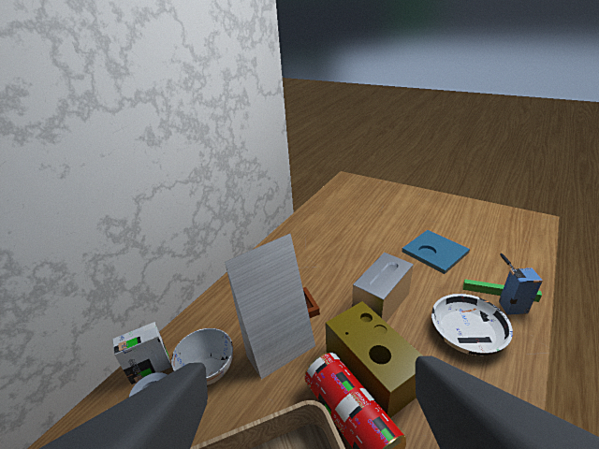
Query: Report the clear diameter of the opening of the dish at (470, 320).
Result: 0.102 m
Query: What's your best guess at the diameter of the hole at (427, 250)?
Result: 0.033 m
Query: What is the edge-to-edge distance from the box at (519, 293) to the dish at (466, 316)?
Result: 0.023 m
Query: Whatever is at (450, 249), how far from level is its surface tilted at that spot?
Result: 0°
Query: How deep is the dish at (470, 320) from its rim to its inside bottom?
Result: 0.022 m
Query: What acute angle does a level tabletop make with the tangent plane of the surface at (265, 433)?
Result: 90°
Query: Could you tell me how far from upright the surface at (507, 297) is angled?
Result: 0°
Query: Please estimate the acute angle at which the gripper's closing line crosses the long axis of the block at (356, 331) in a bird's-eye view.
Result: 57°
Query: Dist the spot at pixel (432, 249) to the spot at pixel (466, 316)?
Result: 0.167 m
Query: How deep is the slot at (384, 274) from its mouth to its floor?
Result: 0.006 m
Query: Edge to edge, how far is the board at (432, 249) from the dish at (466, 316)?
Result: 0.074 m
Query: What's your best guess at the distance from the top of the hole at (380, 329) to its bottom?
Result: 0.003 m
